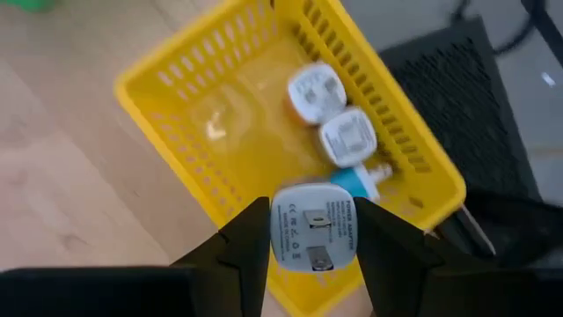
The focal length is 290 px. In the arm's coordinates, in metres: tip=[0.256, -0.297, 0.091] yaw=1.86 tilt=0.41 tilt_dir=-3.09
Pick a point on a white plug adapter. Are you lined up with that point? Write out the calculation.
White plug adapter: at (313, 231)
Where the gripper would land: (310, 208)
Error right in the picture ~ -0.002 m
Error up in the picture ~ -0.006 m
Picture right, in the arm's axes = (cos(yaw), sin(yaw)) = (cos(1.86), sin(1.86)) = (-0.285, 0.958)
Picture up, in the arm's axes = (-sin(yaw), cos(yaw)) = (-0.958, -0.285)
Move = error right * picture right + error up * picture up = -0.002 * (-0.285, 0.958) + (-0.006) * (-0.958, -0.285) = (0.006, 0.000) m
Goal = tip + move = (0.256, -0.297) + (0.006, 0.000) = (0.262, -0.297) m
Length of the move = sqrt(0.006**2 + 0.000**2) = 0.006 m
Lined up (within 0.02 m)? 0.006 < 0.02, so yes
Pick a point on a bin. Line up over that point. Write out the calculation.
Bin: at (220, 114)
Where the gripper would land: (310, 208)
Error right in the picture ~ -0.044 m
Error up in the picture ~ 0.052 m
Picture right, in the arm's axes = (cos(yaw), sin(yaw)) = (cos(1.86), sin(1.86)) = (-0.285, 0.958)
Picture up, in the arm's axes = (-sin(yaw), cos(yaw)) = (-0.958, -0.285)
Move = error right * picture right + error up * picture up = -0.044 * (-0.285, 0.958) + 0.052 * (-0.958, -0.285) = (-0.037, -0.057) m
Goal = tip + move = (0.256, -0.297) + (-0.037, -0.057) = (0.219, -0.354) m
Length of the move = sqrt((-0.037)**2 + (-0.057)**2) = 0.068 m
Already lined up (within 0.02 m)? 0.068 >= 0.02, so no
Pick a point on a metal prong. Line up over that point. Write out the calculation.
Metal prong: at (321, 259)
Where the gripper would land: (310, 208)
Error right in the picture ~ 0.001 m
Error up in the picture ~ -0.016 m
Picture right, in the arm's axes = (cos(yaw), sin(yaw)) = (cos(1.86), sin(1.86)) = (-0.285, 0.958)
Picture up, in the arm's axes = (-sin(yaw), cos(yaw)) = (-0.958, -0.285)
Move = error right * picture right + error up * picture up = 0.001 * (-0.285, 0.958) + (-0.016) * (-0.958, -0.285) = (0.015, 0.006) m
Goal = tip + move = (0.256, -0.297) + (0.015, 0.006) = (0.271, -0.291) m
Length of the move = sqrt(0.015**2 + 0.006**2) = 0.016 m
Already lined up (within 0.02 m)? 0.016 < 0.02, so yes
